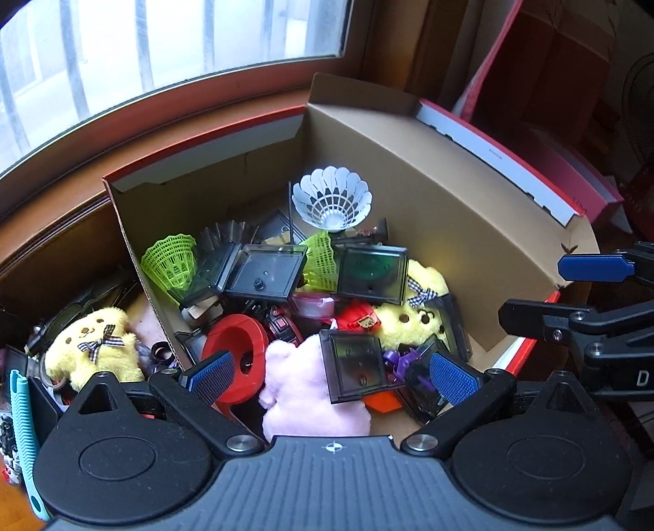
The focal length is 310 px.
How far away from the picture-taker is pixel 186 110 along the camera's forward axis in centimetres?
32.1

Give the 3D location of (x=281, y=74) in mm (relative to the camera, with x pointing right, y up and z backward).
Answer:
(-77, 304, -376)

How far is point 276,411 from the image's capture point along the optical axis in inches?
7.65

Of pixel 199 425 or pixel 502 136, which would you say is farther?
pixel 502 136

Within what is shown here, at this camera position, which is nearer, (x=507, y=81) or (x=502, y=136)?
(x=507, y=81)

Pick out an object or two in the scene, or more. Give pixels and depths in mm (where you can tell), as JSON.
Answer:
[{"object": "cardboard box", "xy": [470, 228], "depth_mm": 244}, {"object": "white shuttlecock", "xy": [332, 202], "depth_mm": 282}, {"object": "pink plush", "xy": [310, 392], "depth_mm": 189}, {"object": "red ring", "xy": [235, 347]}, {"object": "teal comb", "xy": [22, 408]}, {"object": "yellow plush", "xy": [408, 314], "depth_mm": 255}]

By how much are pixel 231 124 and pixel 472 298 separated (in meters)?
0.297

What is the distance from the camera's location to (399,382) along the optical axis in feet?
0.726

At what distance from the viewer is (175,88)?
0.288 m

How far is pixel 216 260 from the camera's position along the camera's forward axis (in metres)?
0.257

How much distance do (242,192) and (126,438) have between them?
33.0cm

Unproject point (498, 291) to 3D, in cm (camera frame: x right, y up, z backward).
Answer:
(14.9, -1.0, -24.7)

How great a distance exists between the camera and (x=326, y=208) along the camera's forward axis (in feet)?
0.939

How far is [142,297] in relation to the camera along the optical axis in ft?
0.909

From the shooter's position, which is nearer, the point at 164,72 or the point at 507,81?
the point at 164,72

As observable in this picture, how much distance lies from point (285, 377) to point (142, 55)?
509 mm

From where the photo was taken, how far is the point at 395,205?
299mm

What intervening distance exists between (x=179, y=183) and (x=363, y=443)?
302mm
